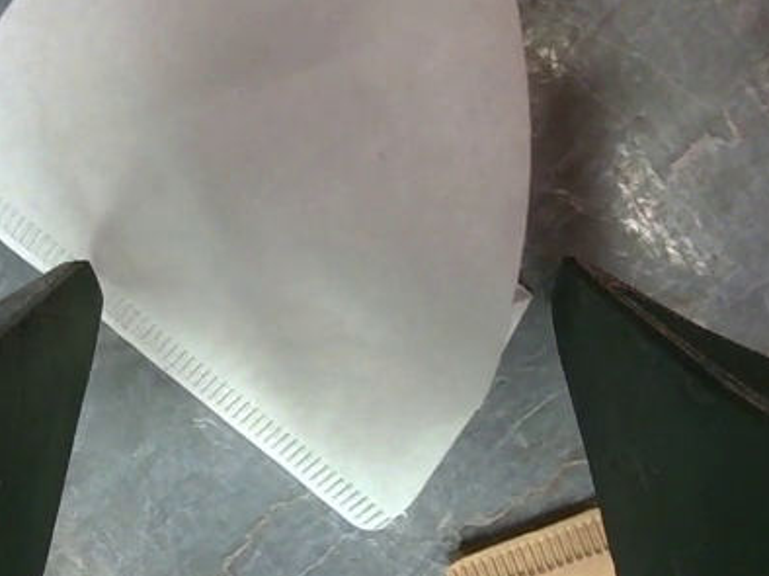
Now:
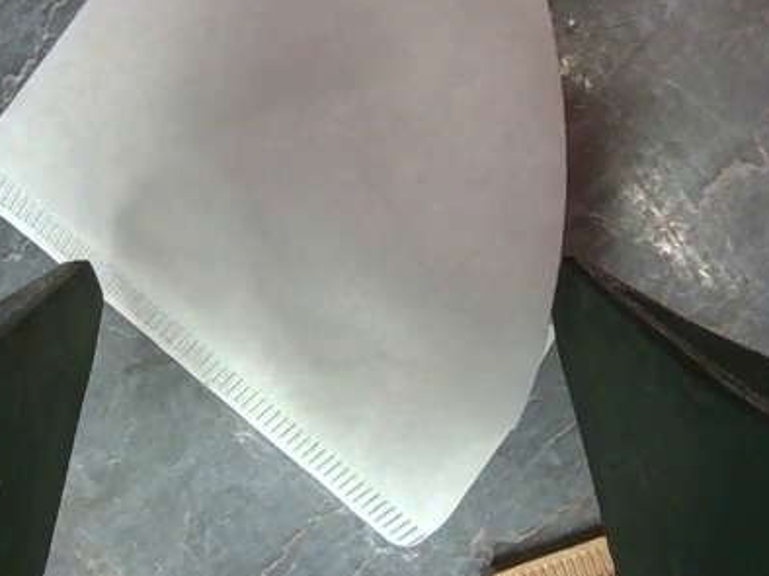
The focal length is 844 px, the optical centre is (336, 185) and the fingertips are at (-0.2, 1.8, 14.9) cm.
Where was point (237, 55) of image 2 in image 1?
[190, 29]
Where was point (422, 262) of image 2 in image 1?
[385, 242]
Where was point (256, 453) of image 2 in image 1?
[218, 440]
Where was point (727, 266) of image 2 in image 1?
[695, 243]
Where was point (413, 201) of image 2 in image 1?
[375, 178]
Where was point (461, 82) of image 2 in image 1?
[423, 56]
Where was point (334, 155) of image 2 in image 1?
[293, 132]
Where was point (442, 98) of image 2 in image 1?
[404, 72]
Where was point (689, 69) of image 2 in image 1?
[657, 41]
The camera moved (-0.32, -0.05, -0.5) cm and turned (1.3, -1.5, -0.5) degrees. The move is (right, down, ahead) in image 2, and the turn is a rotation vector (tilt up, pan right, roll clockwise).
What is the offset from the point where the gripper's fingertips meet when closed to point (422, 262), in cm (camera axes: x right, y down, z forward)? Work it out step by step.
In image 1: (385, 242)
Lens distortion: small
Corrected for the turn = (385, 242) rotated by (-1.3, 1.5, 0.5) degrees = (407, 262)
Parallax in x = 407 − 422 = -15 px
Pixels from centre = 407 − 336 = 71 px
Depth = (focal length × move right − pixels from centre × move ahead) ÷ parallax = (844 × (-0.32) − 71 × (-0.5)) ÷ (-15) = (-270.08 − (-35.5)) ÷ (-15) = -234.58 ÷ (-15) = 15.6 cm
Right of the camera = (x − centre x) × depth ÷ focal length = (422 − 336) × 15.6 ÷ 844 = 1.6 cm
Down from the camera = (y − centre y) × depth ÷ focal length = (262 − 185) × 15.6 ÷ 844 = 1.4 cm
Offset = (right, down, depth) − fingertips = (1.6, 1.4, 15.6) − (-0.2, 1.8, 14.9) = (1.8, -0.4, 0.7) cm
Would closing now pinch that exact spot? maybe
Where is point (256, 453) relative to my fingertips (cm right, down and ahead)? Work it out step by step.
In image 1: (218, 440)
Lens distortion: small
Corrected for the turn = (218, 440) rotated by (-1.3, 1.5, 0.5) degrees = (237, 459)
Parallax in x = 237 − 256 = -19 px
Pixels from centre = 237 − 336 = -99 px
Depth = (focal length × move right − pixels from centre × move ahead) ÷ parallax = (844 × (-0.32) − (-99) × (-0.5)) ÷ (-19) = (-270.08 − 49.5) ÷ (-19) = -319.58 ÷ (-19) = 16.8 cm
Right of the camera = (x − centre x) × depth ÷ focal length = (256 − 336) × 16.8 ÷ 844 = -1.6 cm
Down from the camera = (y − centre y) × depth ÷ focal length = (453 − 185) × 16.8 ÷ 844 = 5.3 cm
Offset = (right, down, depth) − fingertips = (-1.6, 5.3, 16.8) − (-0.2, 1.8, 14.9) = (-1.4, 3.5, 1.9) cm
Would closing now pinch that exact spot? no
